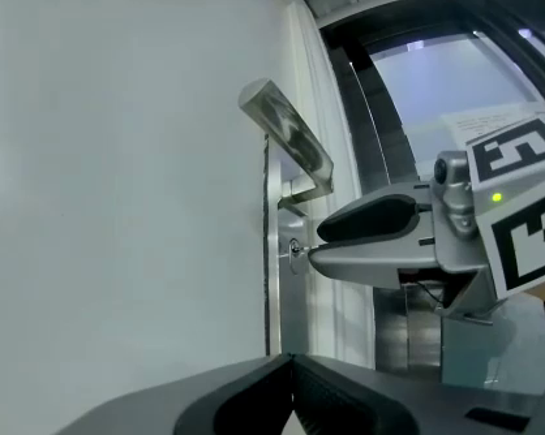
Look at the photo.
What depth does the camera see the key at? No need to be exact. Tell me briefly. Roughly 202 mm from the viewpoint.
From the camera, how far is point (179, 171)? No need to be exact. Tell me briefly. 132 mm.
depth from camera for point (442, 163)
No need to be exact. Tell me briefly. I'd estimate 108 mm.
